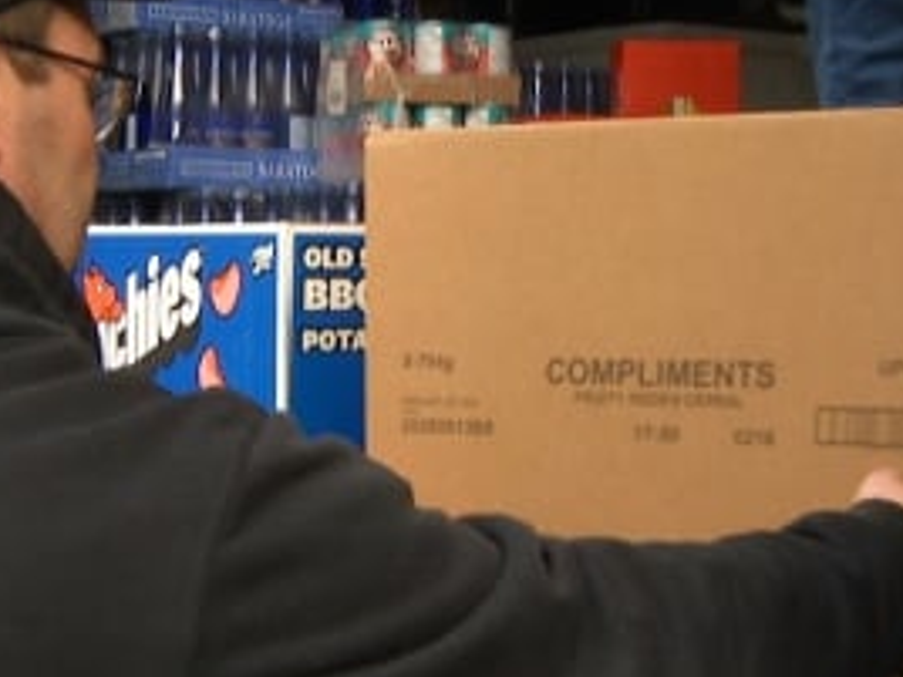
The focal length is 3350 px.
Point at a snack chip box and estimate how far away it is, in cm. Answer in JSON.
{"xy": [237, 314], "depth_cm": 280.3}
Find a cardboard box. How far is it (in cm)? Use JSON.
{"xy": [786, 321], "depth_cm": 212.0}
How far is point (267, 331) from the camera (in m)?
2.77
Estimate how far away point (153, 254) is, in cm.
290.6
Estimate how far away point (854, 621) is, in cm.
195.1
